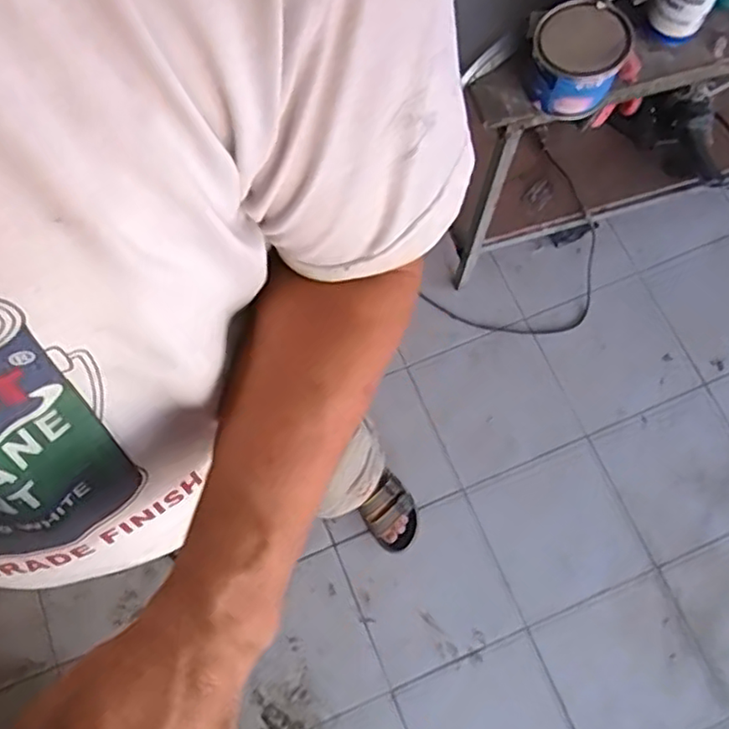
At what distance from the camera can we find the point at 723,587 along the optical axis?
4.306ft

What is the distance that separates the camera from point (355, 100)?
22.8 cm

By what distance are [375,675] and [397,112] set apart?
123.3 centimetres

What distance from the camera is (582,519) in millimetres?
1352

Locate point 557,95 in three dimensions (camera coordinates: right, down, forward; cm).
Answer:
(26.7, -37.1, 88.6)

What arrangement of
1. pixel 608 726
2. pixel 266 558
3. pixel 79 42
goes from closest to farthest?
1. pixel 79 42
2. pixel 266 558
3. pixel 608 726

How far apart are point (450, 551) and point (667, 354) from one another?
658 millimetres

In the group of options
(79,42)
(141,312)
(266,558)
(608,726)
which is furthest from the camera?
(608,726)

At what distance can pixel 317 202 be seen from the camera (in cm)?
26.9

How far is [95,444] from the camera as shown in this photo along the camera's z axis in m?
0.303

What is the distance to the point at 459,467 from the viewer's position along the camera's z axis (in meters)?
1.362

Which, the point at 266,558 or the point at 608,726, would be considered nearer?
the point at 266,558

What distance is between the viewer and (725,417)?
1397 millimetres

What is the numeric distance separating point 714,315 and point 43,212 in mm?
1555

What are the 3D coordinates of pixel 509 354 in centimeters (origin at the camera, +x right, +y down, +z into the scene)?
(33.1, -2.4, 145.6)

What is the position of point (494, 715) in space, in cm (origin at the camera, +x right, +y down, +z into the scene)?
(25.4, 68.1, 124.8)

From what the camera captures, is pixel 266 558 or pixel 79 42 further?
pixel 266 558

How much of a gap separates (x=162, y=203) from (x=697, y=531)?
1415 mm

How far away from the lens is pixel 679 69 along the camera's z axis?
95.9 cm

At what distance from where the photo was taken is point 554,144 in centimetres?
142.0

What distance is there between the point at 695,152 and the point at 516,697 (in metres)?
1.190

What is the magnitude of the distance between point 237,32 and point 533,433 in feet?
4.304

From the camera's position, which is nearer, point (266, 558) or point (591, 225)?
point (266, 558)
